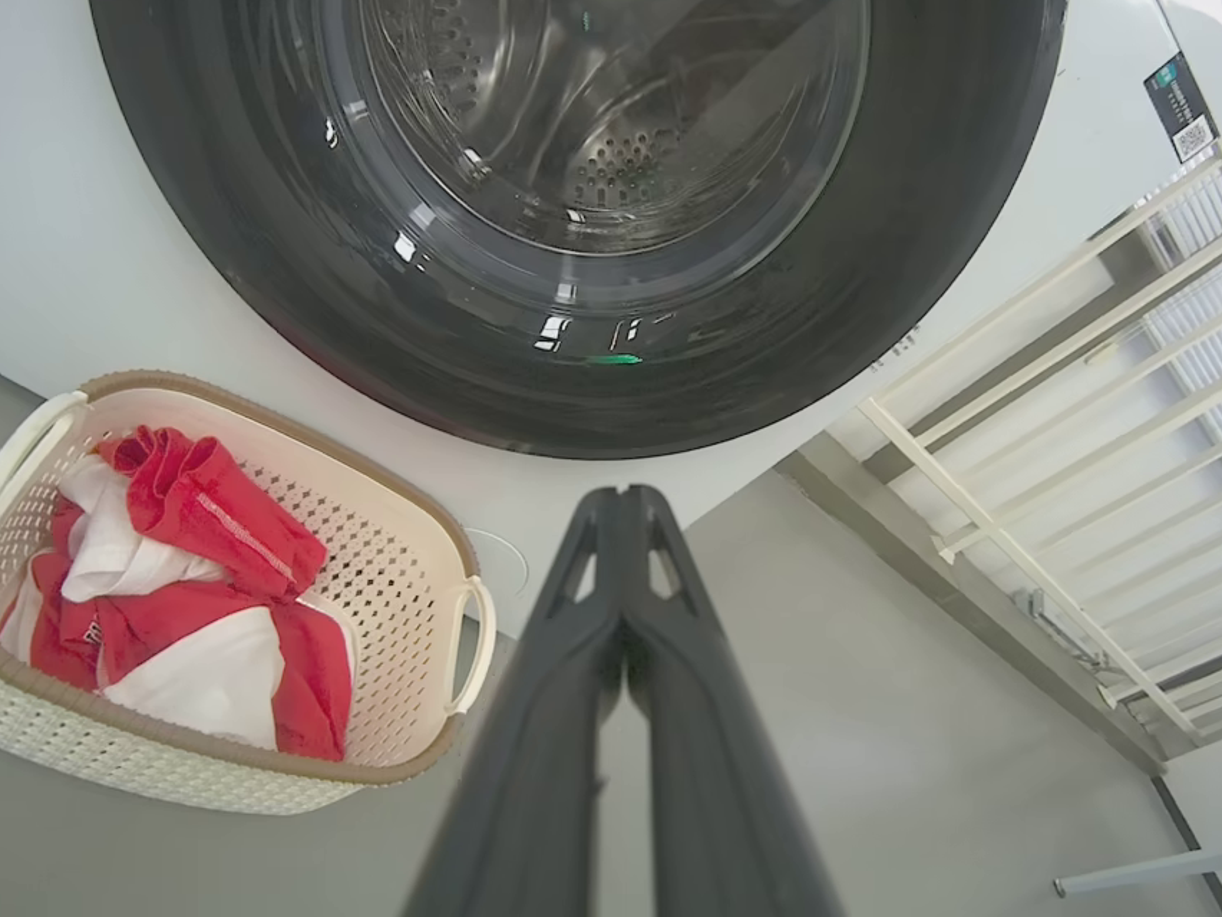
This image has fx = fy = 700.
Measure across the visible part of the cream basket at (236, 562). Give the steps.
Actual size ≈ 25.0 cm
Endpoints: (150, 796), (289, 421)
Size in pixels = √((289 − 150)² + (796 − 421)²) = 400 px
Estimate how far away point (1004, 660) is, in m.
2.08
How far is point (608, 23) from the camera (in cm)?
40.2
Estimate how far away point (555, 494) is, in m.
0.58
